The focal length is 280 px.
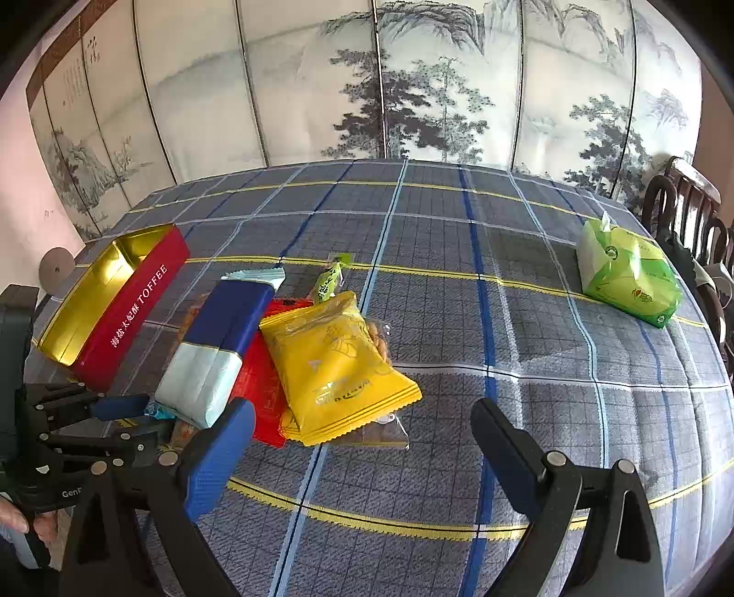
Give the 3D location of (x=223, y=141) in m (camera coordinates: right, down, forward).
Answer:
(-0.571, -0.730, 0.898)

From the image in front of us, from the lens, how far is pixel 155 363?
0.703 feet

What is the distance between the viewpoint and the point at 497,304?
230 mm

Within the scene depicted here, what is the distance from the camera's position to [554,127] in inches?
26.21

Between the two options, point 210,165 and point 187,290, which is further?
point 210,165

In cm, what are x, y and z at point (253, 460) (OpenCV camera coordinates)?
(-7.0, 9.3, 15.7)

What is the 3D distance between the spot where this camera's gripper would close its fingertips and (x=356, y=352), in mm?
37

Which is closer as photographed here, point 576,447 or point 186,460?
point 186,460

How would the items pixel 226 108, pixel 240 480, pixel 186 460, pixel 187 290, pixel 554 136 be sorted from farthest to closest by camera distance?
pixel 226 108, pixel 554 136, pixel 187 290, pixel 240 480, pixel 186 460

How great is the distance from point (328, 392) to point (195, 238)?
35.5cm

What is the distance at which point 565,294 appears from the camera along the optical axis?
232 mm

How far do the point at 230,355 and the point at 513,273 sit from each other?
262 mm

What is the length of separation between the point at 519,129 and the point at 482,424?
3.585 ft

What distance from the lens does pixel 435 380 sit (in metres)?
0.188

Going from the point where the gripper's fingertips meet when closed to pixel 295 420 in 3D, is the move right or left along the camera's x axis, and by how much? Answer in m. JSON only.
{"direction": "left", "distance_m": 0.036}

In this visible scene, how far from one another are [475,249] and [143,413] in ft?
1.152

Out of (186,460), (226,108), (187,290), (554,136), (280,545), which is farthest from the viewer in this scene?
(226,108)

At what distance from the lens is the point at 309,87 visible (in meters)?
0.719

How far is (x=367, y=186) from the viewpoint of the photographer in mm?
412

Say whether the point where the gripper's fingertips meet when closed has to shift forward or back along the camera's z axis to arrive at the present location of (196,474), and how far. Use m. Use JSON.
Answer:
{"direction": "back", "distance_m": 0.071}

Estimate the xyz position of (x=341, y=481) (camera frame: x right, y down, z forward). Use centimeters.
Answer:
(-1.2, 9.8, 14.8)

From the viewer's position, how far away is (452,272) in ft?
0.859

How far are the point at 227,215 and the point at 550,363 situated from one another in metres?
0.468

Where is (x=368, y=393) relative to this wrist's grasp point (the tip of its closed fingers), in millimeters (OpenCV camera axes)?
(3, 5, 22)

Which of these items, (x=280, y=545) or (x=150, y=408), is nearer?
(x=280, y=545)

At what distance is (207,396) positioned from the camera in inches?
5.42

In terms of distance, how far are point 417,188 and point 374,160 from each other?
0.555 ft
